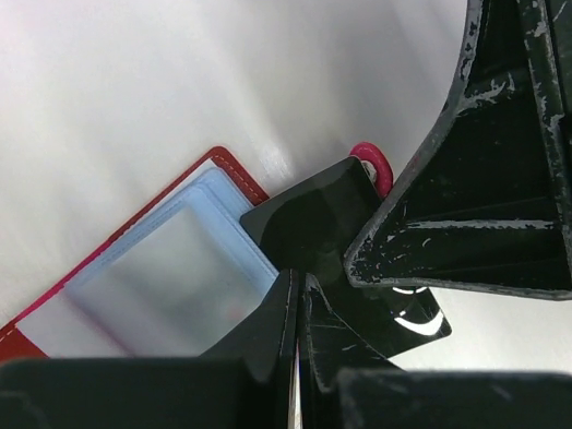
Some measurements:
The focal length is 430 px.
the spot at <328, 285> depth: 177 mm.
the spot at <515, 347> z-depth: 211 mm.
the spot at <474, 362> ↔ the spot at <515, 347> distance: 25 mm.
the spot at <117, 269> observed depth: 168 mm.
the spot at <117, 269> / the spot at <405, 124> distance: 139 mm.
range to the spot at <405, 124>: 195 mm.
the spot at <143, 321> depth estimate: 170 mm.
